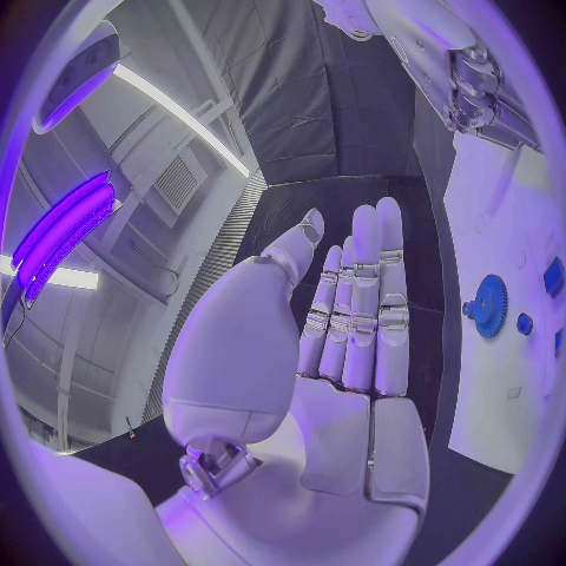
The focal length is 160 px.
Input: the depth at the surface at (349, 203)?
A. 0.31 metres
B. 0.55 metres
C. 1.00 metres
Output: C
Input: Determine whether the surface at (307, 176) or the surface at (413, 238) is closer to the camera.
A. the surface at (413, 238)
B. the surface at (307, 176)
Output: A
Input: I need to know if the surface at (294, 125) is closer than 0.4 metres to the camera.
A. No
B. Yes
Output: A
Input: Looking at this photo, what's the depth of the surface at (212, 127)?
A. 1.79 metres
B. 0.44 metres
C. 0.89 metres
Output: A
